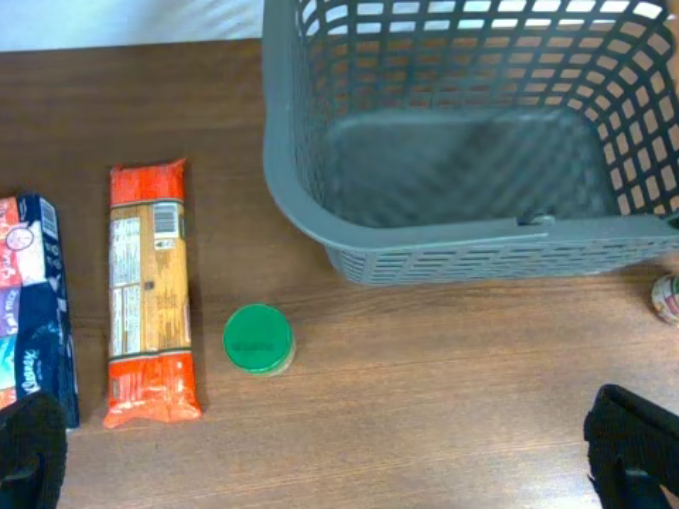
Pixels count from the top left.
left or right to line up w/ the container at pixel x=260, y=347?
left
What's the remaining forward stroke to the container at pixel x=260, y=347? (Unit: cm) Just the number.
28.9
